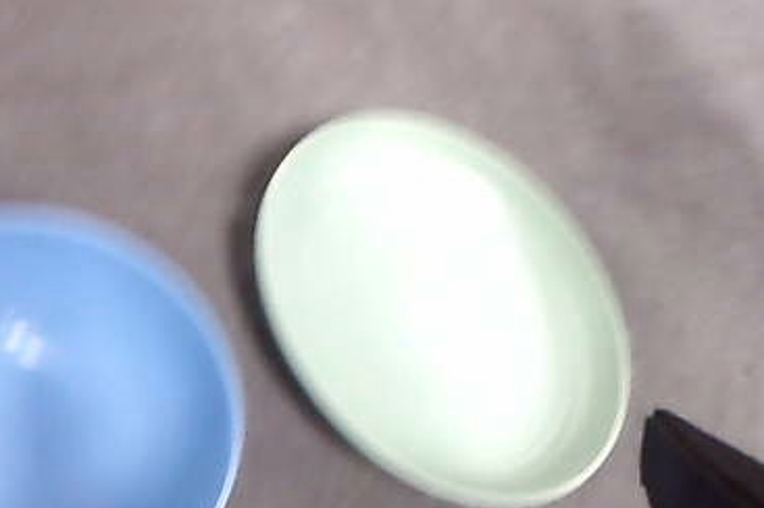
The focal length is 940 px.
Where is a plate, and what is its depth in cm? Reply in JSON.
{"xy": [438, 309], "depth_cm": 45.6}
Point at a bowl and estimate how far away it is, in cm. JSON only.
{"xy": [21, 413], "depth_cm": 33.8}
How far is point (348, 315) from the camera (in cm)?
42.8
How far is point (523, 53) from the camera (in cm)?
61.6
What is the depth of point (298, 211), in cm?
43.9
